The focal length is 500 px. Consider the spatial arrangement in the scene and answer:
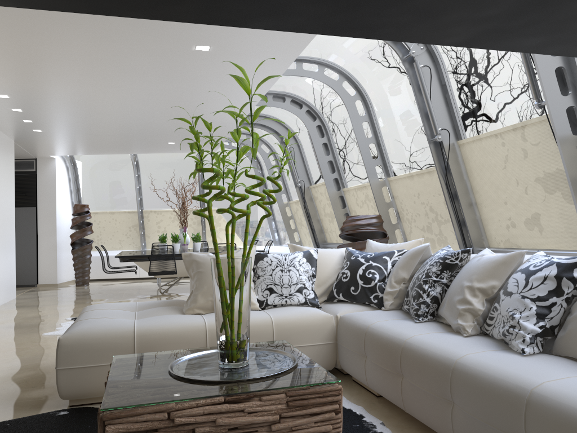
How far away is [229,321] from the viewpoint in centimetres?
235

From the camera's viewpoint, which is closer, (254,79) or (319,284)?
(319,284)

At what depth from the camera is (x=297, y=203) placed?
10479 mm

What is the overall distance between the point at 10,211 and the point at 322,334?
7.59m

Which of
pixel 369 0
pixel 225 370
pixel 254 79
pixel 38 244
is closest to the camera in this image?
pixel 369 0

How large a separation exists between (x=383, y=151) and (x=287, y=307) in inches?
135

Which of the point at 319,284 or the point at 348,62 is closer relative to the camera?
the point at 319,284

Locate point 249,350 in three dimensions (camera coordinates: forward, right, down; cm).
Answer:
(270, -21, 72)

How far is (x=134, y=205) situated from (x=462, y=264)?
10.8 metres

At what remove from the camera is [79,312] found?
23.4 feet

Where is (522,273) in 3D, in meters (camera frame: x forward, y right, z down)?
(2.45, 1.14, 0.28)

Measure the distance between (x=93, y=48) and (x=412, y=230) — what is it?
4.22 m

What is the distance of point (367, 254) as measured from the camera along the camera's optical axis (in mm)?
3994

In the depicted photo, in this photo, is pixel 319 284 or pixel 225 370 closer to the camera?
pixel 225 370

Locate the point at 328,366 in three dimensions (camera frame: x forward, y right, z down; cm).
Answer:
(356, 28, 107)

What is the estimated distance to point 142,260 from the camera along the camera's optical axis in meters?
8.18

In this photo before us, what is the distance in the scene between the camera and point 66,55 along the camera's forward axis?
5.03 metres

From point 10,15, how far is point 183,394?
12.1 feet

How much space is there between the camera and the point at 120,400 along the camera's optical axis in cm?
194

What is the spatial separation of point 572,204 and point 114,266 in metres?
10.7

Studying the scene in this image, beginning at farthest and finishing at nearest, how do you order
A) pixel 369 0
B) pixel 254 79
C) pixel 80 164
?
pixel 80 164
pixel 254 79
pixel 369 0

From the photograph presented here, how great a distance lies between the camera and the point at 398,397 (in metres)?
2.73

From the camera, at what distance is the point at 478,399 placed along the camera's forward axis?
206 centimetres
